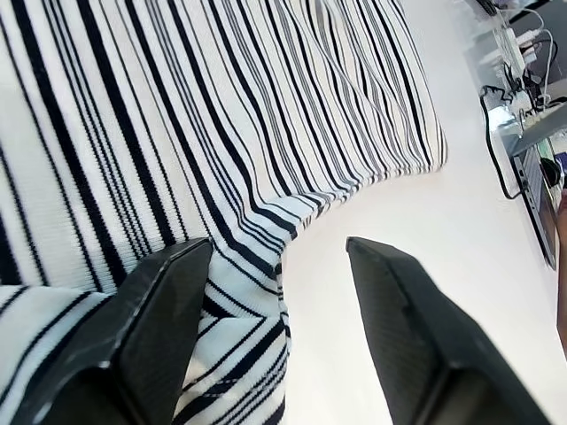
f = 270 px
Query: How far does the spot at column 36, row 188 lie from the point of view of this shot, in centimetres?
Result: 7.5 cm
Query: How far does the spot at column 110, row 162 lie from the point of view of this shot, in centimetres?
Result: 8.7 cm
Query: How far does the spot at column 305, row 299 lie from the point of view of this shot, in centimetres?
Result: 11.5 cm
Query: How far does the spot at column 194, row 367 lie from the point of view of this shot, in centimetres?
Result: 8.5 cm
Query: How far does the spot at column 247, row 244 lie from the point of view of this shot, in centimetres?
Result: 10.7 cm
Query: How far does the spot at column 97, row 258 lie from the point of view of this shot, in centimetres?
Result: 8.0 cm
